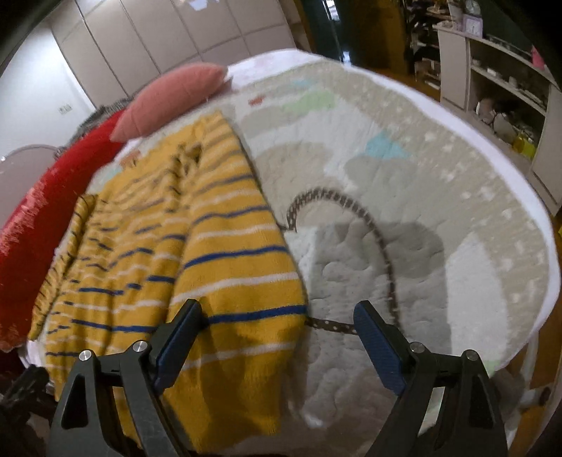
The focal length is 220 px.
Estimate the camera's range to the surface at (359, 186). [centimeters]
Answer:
roughly 16.3 cm
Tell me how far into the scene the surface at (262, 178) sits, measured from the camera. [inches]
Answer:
roughly 8.2 in
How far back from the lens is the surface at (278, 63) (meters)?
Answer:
roughly 0.606 m
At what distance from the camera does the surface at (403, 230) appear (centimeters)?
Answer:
roughly 13.3 cm
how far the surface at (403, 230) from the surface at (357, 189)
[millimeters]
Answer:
roughly 51 mm
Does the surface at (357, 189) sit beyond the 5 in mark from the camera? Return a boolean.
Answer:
true
